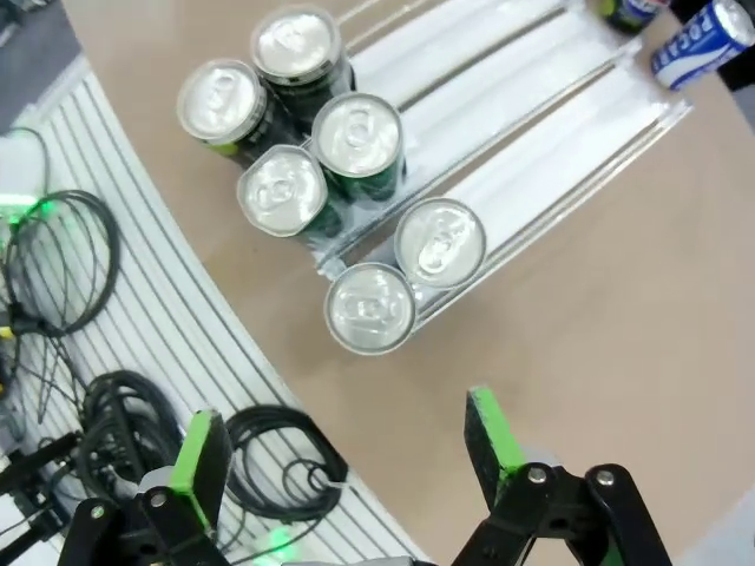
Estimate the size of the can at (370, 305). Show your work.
Real span ≈ 5.0 cm
Edges: (370, 263), (370, 354)
Span in the image = 354 - 263 = 91 px
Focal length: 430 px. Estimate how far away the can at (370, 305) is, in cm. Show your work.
Distance from the camera = focal length · real span / span in the image = 430 · 5.0 / 91 = 23.6 cm
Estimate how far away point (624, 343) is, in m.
0.37
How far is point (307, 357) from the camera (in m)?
0.38
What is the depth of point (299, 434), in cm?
53.7
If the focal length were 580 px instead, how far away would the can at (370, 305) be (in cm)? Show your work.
Distance from the camera = focal length · real span / span in the image = 580 · 5.0 / 91 = 31.9 cm
